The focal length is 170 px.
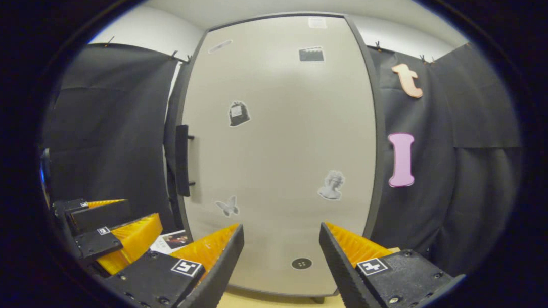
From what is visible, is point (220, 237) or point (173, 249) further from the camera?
point (173, 249)

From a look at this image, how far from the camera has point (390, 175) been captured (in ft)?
2.473

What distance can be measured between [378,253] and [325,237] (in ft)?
0.187

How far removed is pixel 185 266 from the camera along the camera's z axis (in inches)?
2.34

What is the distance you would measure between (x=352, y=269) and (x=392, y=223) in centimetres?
100.8

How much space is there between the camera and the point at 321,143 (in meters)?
0.211

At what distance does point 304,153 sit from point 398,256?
0.179 m

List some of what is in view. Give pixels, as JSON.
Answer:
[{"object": "handle", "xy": [183, 160]}]

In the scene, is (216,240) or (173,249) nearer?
(216,240)

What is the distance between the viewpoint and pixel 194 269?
5.8 cm

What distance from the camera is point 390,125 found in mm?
783

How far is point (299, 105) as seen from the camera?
0.221 m

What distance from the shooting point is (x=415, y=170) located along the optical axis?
0.702 metres

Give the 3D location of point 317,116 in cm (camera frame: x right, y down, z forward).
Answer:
(5.9, -5.9, 21.3)

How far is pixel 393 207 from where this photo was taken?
72.1 cm

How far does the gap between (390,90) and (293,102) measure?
100.4cm

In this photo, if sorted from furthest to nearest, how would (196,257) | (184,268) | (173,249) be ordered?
(173,249) > (196,257) > (184,268)

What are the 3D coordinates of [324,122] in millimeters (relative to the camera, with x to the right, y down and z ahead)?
(68, -49, 210)
